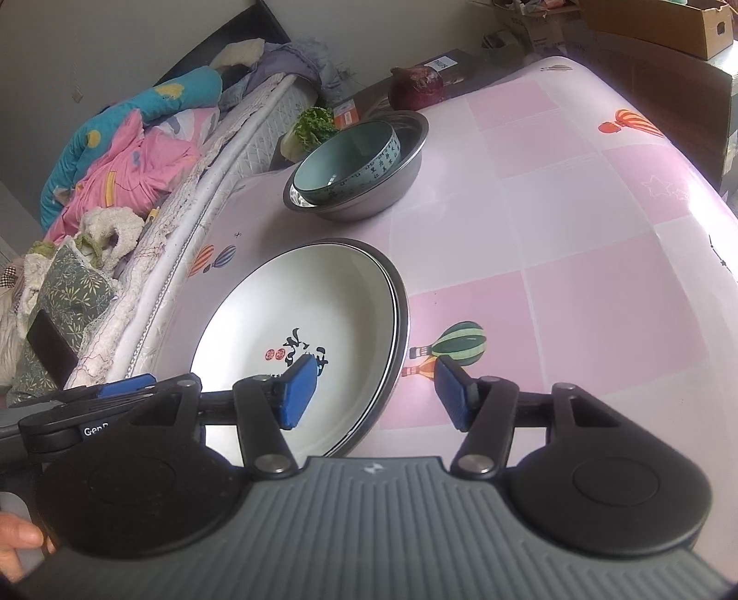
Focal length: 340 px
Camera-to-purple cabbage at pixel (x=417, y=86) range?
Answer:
19.1 inches
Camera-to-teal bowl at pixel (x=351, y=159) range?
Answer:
14.2 inches
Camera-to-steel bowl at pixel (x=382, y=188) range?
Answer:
11.4 inches
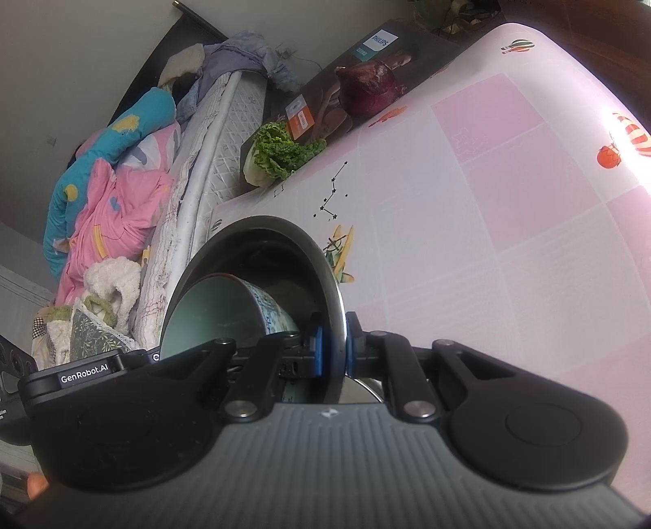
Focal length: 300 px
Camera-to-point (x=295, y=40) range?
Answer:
53.4 inches
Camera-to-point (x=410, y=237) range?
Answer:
10.5 inches
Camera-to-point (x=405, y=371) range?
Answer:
2.9 inches
